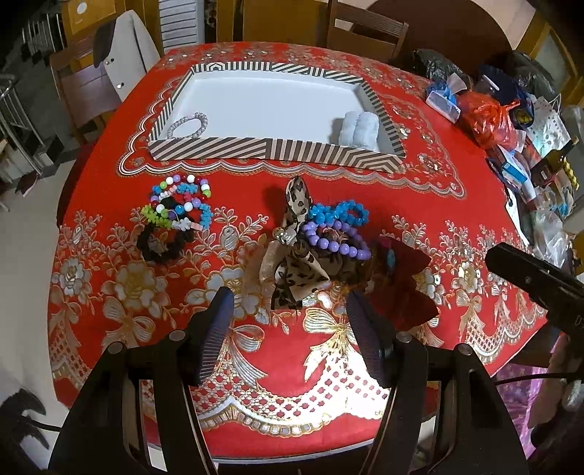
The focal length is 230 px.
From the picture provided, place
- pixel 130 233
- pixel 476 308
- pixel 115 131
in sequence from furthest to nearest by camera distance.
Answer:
pixel 115 131
pixel 476 308
pixel 130 233

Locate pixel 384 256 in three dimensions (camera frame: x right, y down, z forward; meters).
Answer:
(0.099, 0.018, 0.219)

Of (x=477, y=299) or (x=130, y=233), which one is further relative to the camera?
(x=477, y=299)

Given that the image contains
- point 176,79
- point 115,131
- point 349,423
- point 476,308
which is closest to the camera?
point 349,423

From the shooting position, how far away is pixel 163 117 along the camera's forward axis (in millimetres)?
236

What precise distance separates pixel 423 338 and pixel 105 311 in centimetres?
34.3

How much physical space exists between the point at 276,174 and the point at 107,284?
9.01 inches

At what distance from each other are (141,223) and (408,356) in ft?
0.842

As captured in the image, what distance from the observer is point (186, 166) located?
245 millimetres

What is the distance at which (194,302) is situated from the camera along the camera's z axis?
0.188 meters

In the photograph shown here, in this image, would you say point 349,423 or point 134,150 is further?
point 134,150

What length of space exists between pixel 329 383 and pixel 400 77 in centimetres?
75.4

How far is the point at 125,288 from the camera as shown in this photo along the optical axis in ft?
0.586

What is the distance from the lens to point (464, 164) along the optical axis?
353mm

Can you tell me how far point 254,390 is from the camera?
0.164 meters

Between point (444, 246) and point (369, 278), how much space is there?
0.137 meters

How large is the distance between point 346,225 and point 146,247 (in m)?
0.204

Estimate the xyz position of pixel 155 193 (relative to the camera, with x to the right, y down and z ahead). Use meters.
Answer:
(-0.149, -0.050, 0.216)

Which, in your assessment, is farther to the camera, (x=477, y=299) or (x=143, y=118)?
(x=143, y=118)

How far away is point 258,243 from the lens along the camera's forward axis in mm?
220

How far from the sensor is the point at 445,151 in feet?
1.159

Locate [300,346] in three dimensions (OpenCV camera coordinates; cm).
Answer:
(1.0, 9.6, 18.7)

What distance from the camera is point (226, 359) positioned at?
6.79 inches
